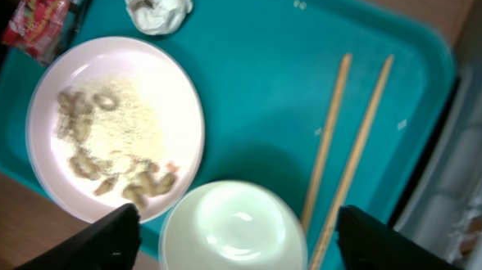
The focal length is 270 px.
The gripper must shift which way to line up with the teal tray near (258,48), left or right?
right
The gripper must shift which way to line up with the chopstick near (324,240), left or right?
right
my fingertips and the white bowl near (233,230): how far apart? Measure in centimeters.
roughly 18 cm
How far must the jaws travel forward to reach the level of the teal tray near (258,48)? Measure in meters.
roughly 0.20 m
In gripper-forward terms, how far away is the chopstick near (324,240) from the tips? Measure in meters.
roughly 0.11 m
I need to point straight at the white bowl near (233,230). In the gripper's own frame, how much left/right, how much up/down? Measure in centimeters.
left by 1 cm, down by 13 cm
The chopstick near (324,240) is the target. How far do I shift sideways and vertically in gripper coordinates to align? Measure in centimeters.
right by 8 cm, down by 14 cm
